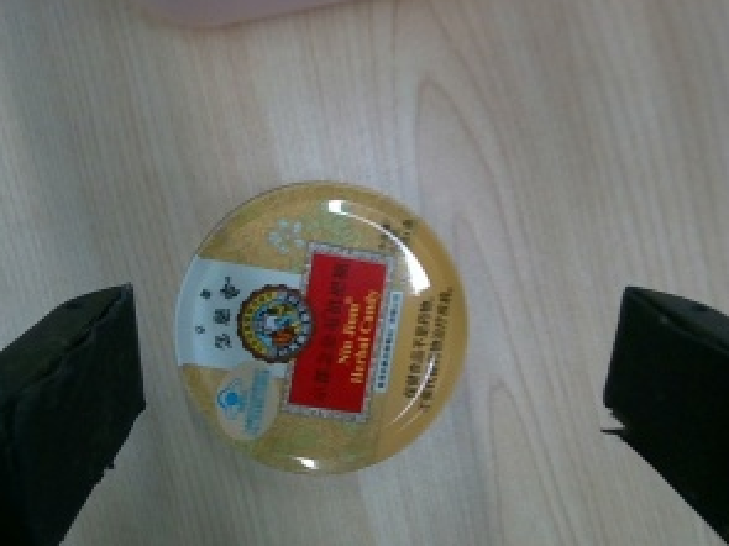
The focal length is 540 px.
What's the as-the-crow-flies distance from pixel <250, 23> to the red label at <322, 324> in m? Just the number. Write n/a for anything that's not in the picture. 0.084
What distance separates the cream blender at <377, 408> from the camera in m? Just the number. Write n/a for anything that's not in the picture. n/a
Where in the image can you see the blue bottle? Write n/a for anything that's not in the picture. n/a
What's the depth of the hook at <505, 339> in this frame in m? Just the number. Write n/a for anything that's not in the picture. n/a
